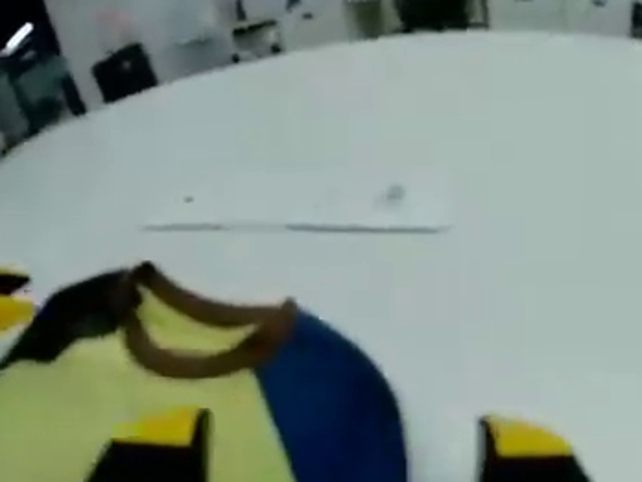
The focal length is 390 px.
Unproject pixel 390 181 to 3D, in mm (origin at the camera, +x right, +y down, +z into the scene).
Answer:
(56, -48, 310)

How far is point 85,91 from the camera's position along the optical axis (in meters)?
2.480

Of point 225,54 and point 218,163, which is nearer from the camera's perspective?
point 218,163

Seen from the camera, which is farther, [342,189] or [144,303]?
[342,189]

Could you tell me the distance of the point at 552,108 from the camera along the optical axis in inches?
13.77

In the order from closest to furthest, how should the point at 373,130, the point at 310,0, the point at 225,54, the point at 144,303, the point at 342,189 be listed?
the point at 144,303 → the point at 342,189 → the point at 373,130 → the point at 310,0 → the point at 225,54

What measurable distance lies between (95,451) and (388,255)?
0.722 feet

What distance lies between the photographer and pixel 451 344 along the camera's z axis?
185 mm

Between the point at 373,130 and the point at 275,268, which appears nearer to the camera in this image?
the point at 275,268

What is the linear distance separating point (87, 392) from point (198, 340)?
0.291 ft

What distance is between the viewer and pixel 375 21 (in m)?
2.294

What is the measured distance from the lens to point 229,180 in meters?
0.388

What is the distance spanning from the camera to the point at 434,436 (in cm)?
15.0

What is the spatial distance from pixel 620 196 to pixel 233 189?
13.40 inches

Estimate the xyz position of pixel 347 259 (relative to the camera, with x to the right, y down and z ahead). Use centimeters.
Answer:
(1.7, 1.2, 25.3)

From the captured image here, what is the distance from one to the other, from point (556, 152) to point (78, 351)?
416 mm

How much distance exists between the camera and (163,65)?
2.299 metres

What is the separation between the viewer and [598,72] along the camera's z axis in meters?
0.408

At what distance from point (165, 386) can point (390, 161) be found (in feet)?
0.839

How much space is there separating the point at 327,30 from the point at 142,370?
83.66 inches

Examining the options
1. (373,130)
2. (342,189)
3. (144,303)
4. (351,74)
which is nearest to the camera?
(144,303)

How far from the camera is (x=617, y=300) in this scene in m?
0.168

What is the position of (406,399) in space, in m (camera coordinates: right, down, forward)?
(0.040, 0.075, 0.169)
